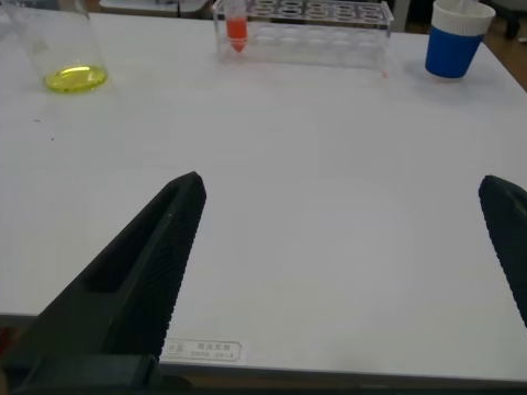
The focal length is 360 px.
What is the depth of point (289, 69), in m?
0.503
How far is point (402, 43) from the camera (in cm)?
59.8
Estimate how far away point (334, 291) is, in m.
0.252
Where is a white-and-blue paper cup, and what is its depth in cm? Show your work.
Location: (458, 29)
Opposite edges: (429, 35), (479, 42)
Size in pixels = √((479 - 429)² + (42 - 35)²) = 50 px
Physical size ≈ 6.4 cm
Distance = focal length × physical size / size in pixels = 360 × 6.4 / 50 = 46.1 cm
